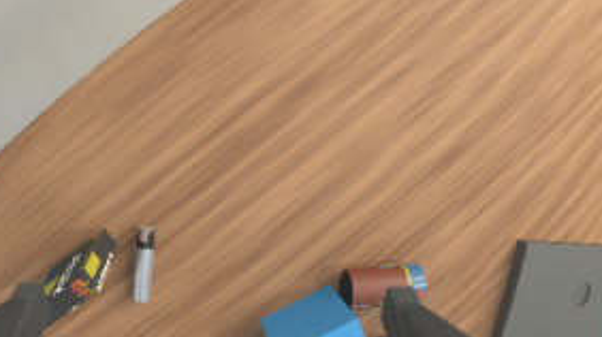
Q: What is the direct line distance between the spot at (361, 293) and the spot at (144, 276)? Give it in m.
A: ~0.128m
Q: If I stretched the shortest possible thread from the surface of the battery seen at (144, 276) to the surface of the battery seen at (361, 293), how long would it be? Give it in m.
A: ~0.116m
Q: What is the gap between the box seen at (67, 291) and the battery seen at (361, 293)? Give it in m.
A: ~0.138m
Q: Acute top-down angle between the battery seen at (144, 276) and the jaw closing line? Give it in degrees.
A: ~82°
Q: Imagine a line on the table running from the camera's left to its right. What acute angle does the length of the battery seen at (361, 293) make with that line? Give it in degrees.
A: ~1°
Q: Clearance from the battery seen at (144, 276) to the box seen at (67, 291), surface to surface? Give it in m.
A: ~0.012m
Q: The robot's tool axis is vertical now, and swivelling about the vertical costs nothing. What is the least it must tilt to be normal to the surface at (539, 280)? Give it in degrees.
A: ~0°
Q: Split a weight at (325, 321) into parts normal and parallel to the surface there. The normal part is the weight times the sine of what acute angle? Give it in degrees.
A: ~1°
